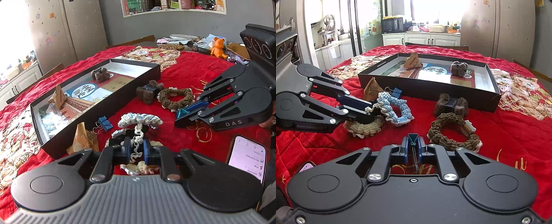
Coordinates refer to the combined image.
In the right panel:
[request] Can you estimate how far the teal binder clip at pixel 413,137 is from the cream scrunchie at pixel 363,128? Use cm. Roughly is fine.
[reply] About 8 centimetres.
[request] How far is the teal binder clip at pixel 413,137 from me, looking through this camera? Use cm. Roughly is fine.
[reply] It's about 13 centimetres away.
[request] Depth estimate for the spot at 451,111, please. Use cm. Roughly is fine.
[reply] Approximately 20 centimetres.
